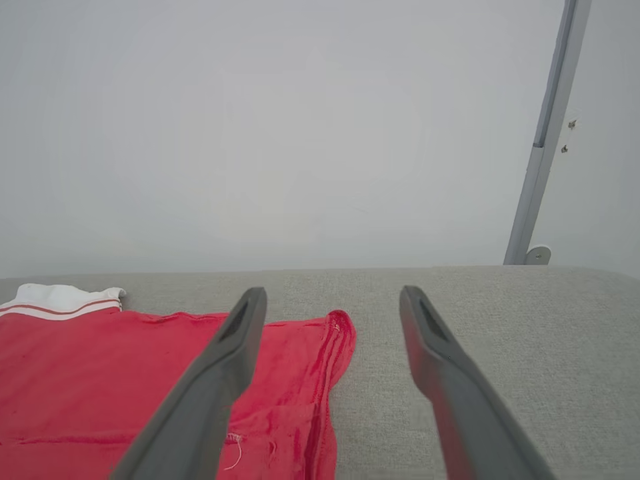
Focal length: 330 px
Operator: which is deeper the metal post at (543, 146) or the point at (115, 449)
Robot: the metal post at (543, 146)
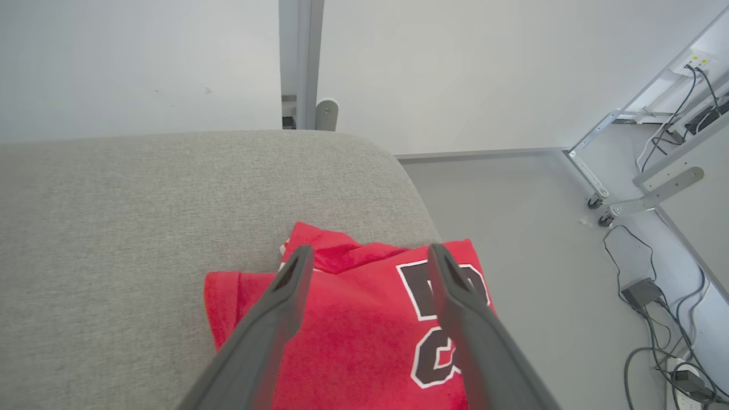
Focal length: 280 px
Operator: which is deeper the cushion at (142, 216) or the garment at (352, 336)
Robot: the cushion
